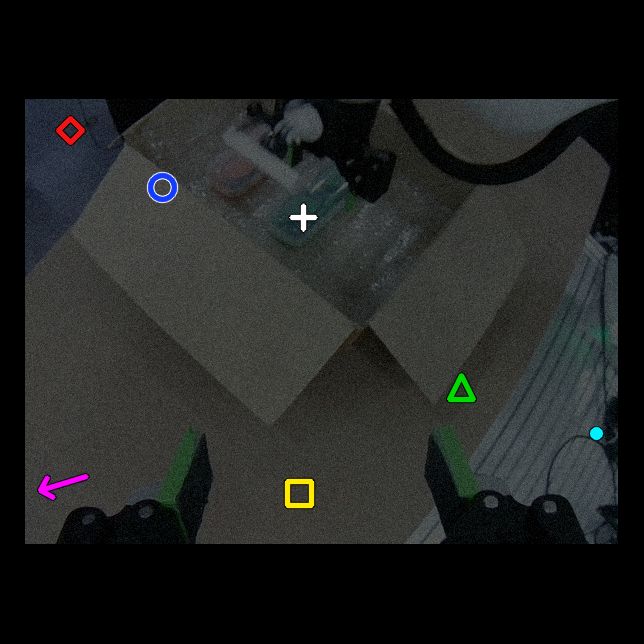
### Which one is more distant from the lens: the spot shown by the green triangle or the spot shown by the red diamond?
That's the spot shown by the red diamond.

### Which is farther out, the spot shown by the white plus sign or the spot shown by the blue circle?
Probably the spot shown by the white plus sign.

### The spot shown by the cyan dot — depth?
The depth is 617 mm.

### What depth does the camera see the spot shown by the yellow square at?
Depth: 406 mm.

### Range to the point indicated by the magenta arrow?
Around 360 mm.

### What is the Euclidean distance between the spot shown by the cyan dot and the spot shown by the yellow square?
About 609 mm.

